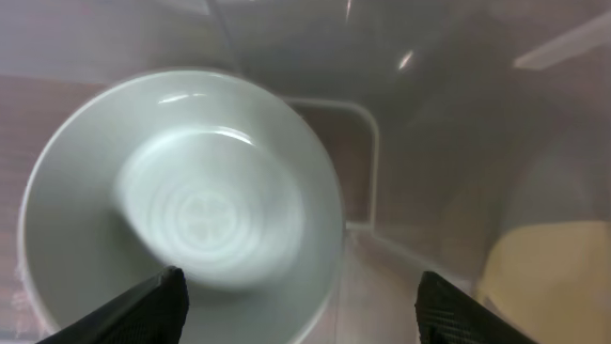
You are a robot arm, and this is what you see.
Guess how far the point at (609, 315) is from the lens. Tell me briefly. Approximately 21.0 centimetres.
Guess how far the point at (467, 170) is from the lens. Tell me briefly. Approximately 21.0 centimetres.
Guess how far the point at (377, 317) is from the lens. Tell me briefly. Approximately 19.9 centimetres.
Guess how far the point at (380, 92) is from the lens. Tell me briefly. Approximately 20.9 centimetres.
Guess how far the point at (168, 13) is from the lens. Tell me briefly. Approximately 20.2 centimetres.
Guess how far the point at (499, 278) is from the lens. Tell me briefly. Approximately 20.6 centimetres.
